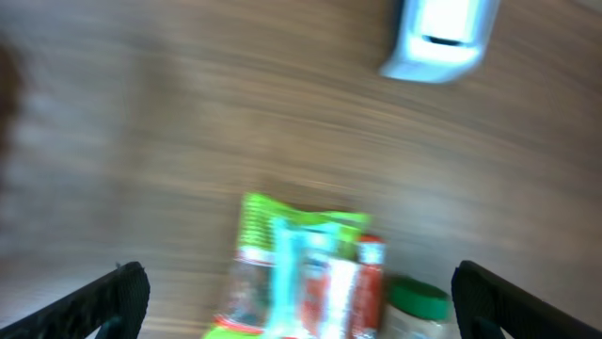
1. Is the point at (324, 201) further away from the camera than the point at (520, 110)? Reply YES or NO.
NO
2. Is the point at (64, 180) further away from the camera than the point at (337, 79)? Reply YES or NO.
NO
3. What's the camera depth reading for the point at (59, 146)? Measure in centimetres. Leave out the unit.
29.6
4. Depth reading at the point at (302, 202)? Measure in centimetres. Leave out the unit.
35.7
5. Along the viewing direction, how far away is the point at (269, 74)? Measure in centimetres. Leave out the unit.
34.7
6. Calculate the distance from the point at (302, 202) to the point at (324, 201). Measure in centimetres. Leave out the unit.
2.8
